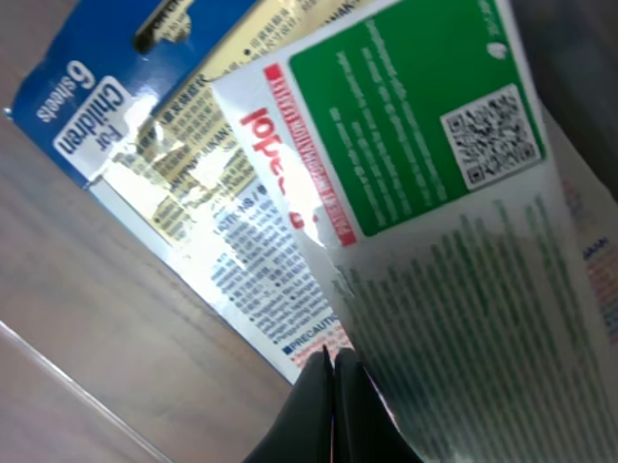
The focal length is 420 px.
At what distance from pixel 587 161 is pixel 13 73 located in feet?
0.60

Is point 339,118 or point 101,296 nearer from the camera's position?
point 339,118

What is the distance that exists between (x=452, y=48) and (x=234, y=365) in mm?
137

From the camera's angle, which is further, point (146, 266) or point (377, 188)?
point (146, 266)

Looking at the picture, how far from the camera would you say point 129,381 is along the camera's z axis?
0.17 m

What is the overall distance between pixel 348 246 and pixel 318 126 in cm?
2.5

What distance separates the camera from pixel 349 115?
78 mm

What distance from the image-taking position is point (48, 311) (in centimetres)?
16.8

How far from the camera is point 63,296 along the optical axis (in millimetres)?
165

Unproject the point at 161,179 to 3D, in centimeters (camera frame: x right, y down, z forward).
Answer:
(-3.6, -1.3, 10.6)

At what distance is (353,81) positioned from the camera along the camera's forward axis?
77 millimetres

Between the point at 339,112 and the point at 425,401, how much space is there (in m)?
0.07

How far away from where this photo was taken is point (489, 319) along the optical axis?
3.47 inches

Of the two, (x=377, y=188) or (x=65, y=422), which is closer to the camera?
(x=377, y=188)

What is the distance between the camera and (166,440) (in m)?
0.18

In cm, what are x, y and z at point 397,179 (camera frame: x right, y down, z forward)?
(1.7, -1.0, 8.0)

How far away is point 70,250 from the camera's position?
0.16 meters
